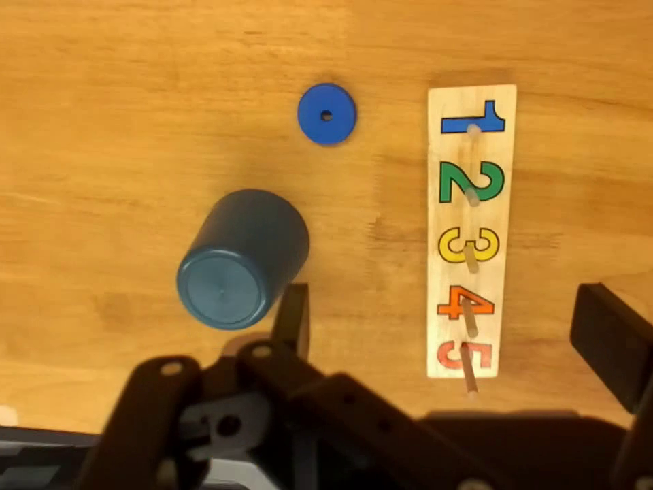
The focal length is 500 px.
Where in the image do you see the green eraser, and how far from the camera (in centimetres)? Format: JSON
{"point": null, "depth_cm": null}
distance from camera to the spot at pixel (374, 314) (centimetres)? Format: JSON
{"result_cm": 37.9}
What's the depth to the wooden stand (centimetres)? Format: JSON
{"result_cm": 34.1}
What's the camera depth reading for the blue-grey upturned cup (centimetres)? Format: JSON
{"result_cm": 28.6}
